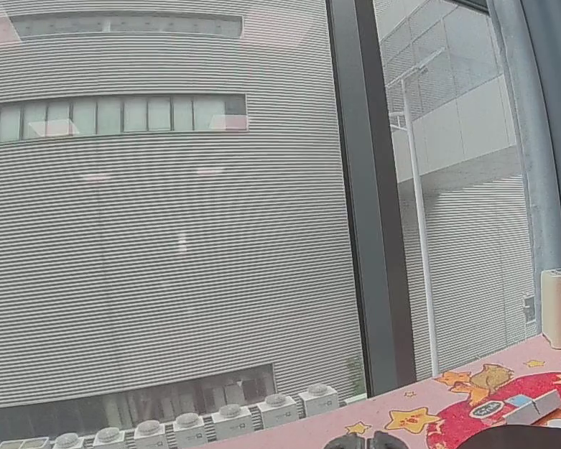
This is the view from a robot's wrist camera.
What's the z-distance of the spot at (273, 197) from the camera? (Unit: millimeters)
1024 millimeters
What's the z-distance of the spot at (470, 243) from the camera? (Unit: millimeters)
1190 millimeters
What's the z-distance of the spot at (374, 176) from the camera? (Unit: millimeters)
955 millimeters
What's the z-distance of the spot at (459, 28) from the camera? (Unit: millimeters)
1286 millimeters
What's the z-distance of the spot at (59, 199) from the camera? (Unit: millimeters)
868 millimeters
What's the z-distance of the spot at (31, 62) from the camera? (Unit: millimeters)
864 millimeters
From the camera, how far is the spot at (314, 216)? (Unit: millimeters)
1053 millimeters
